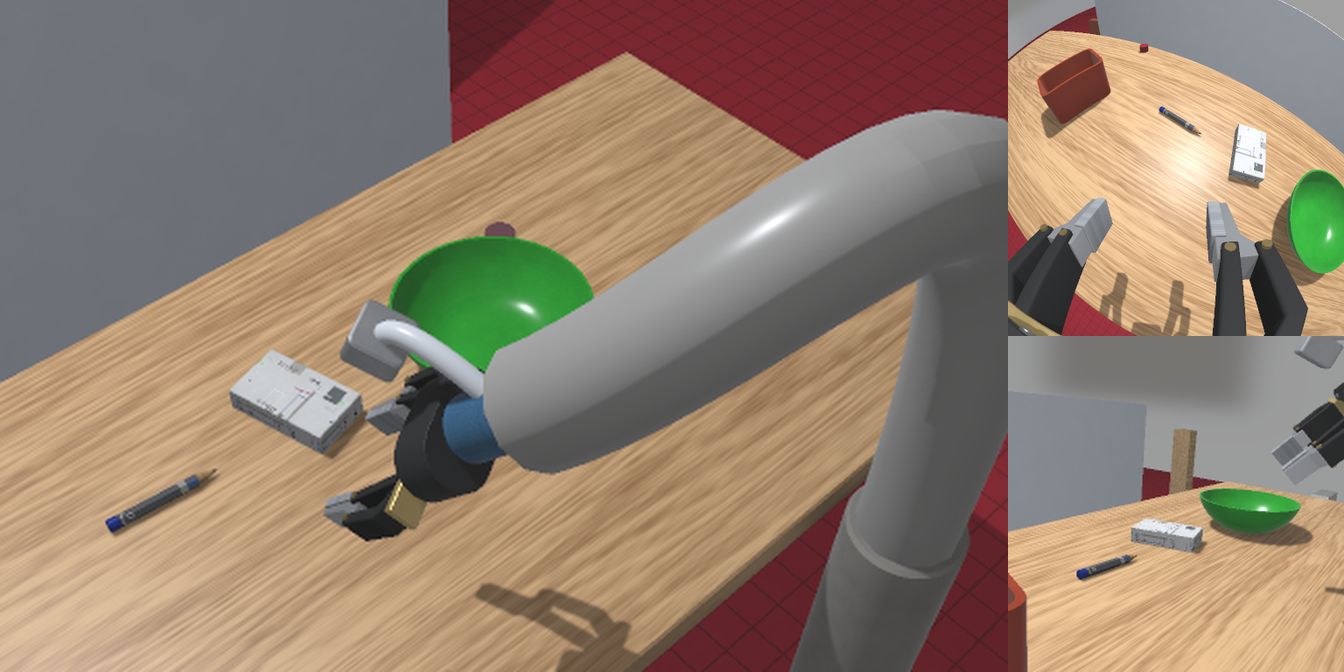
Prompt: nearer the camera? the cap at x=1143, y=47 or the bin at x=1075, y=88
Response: the bin

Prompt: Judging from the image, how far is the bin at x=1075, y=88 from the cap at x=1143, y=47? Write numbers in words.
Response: two hundred thirty-five millimetres

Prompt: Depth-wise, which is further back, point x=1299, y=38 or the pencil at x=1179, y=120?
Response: point x=1299, y=38

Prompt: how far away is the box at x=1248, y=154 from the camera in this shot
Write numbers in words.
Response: two hundred fifty-four millimetres

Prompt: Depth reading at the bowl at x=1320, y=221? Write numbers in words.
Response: two hundred twenty-seven millimetres

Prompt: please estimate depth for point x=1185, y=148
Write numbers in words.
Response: two hundred seventy-nine millimetres

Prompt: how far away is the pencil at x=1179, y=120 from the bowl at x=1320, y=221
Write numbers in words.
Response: three hundred twenty-two millimetres

